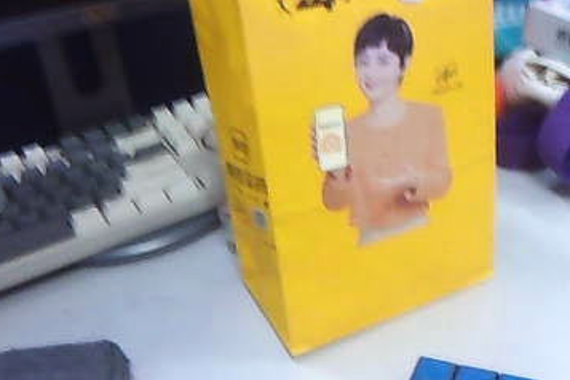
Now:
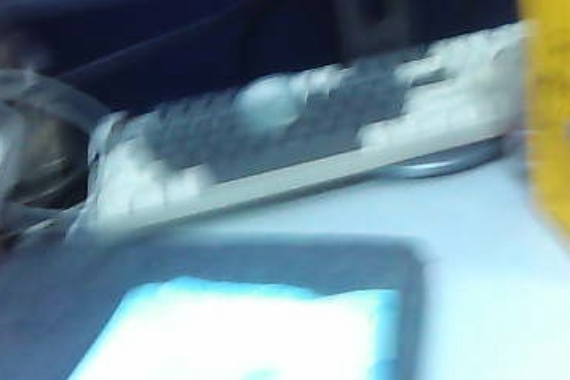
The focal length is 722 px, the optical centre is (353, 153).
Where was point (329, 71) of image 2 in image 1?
[43, 147]
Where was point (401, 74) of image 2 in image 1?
[119, 146]
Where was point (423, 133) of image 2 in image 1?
[141, 211]
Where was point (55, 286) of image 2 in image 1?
out of view
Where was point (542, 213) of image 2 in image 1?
[249, 286]
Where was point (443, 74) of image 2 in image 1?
[163, 142]
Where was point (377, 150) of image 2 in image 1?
[92, 237]
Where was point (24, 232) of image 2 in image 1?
out of view
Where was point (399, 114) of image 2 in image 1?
[116, 192]
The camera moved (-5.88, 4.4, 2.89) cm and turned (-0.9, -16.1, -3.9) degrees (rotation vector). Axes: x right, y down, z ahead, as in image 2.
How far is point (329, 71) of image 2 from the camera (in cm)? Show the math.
Match in image 1: (43, 147)
Lens distortion: small
Without the rotation = (43, 147) rotated by (0.9, 16.1, 3.9) degrees = (264, 124)
Disparity in x = 264 - 329 = -65 px
Pixels from centre = 264 - 353 = -89 px
Depth = (focal length * move right - pixels from centre * move ahead) / disparity = (722 * (-5.88) - (-89) * 2.89) / (-65) = (-4245.36 - (-257.21)) / (-65) = -3988.15 / (-65) = 61.4 cm
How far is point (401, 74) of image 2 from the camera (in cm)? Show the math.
Match in image 1: (119, 146)
Lens distortion: small
Without the rotation = (119, 146) rotated by (0.9, 16.1, 3.9) degrees = (331, 127)
Disparity in x = 331 - 401 = -70 px
Pixels from centre = 331 - 353 = -22 px
Depth = (focal length * move right - pixels from centre * move ahead) / disparity = (722 * (-5.88) - (-22) * 2.89) / (-70) = (-4245.36 - (-63.58)) / (-70) = -4181.78 / (-70) = 59.7 cm
